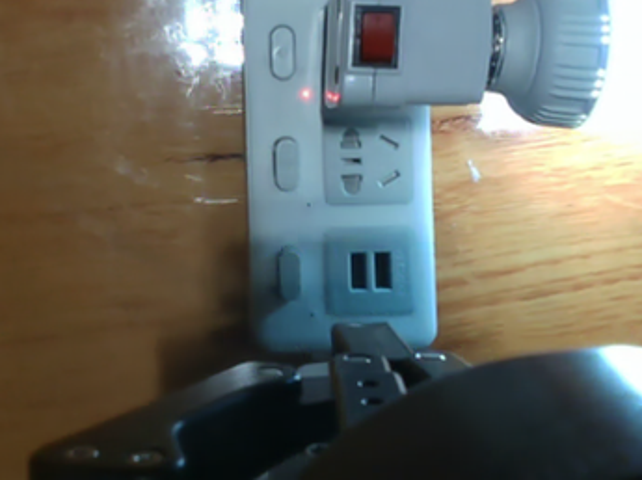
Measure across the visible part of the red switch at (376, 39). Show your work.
True size ~ 1.6 cm
Edges: (376, 12), (376, 64)
Size in the image = 64 - 12 = 52 px
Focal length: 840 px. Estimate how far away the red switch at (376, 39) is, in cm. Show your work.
Distance from the camera = focal length * true size / size in the image = 840 * 1.6 / 52 = 25.8 cm
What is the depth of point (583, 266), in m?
0.35
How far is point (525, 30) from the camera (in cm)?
26.0
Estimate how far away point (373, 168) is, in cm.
31.8
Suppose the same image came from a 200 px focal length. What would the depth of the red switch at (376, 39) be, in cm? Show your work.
Distance from the camera = focal length * true size / size in the image = 200 * 1.6 / 52 = 6.2 cm
